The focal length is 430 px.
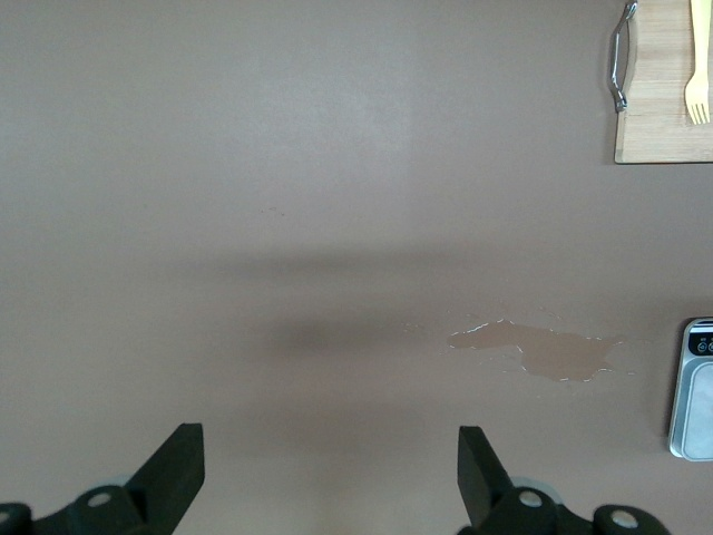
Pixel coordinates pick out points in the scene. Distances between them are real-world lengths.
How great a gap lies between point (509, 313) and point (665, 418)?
0.937ft

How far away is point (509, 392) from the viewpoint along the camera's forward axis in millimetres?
587

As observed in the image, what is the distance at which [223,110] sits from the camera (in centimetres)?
49.1

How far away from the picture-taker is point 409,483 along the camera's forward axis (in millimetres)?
611

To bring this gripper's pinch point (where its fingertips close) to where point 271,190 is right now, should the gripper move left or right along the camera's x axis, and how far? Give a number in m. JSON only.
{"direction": "left", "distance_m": 0.095}

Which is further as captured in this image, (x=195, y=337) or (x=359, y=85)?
(x=195, y=337)

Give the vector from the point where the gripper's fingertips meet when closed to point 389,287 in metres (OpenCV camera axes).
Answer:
(0.047, -0.044, 0.382)

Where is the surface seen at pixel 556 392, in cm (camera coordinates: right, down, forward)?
(27.0, 16.5, 58.9)

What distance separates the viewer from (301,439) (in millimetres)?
589

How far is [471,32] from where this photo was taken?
0.48 metres

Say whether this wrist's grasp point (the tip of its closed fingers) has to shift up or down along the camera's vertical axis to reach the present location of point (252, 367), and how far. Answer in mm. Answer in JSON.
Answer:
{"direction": "down", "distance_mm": 61}

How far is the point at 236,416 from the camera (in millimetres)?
577

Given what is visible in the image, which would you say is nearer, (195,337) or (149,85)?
(149,85)

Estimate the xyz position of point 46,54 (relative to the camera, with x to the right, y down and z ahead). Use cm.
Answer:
(-34.5, -24.0, 47.1)

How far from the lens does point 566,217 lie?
535 mm

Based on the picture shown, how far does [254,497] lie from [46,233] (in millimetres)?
440

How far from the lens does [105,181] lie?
50.3 cm

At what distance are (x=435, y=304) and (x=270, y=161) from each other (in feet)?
0.88

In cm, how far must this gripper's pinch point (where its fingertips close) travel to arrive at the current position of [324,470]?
48.9

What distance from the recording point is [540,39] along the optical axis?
0.49 meters

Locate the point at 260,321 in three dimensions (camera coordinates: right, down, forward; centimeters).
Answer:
(-12.7, 6.2, 54.9)

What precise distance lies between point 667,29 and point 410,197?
34.1 cm

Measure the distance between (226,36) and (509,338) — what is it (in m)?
0.50

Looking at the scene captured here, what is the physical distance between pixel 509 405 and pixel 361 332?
231mm
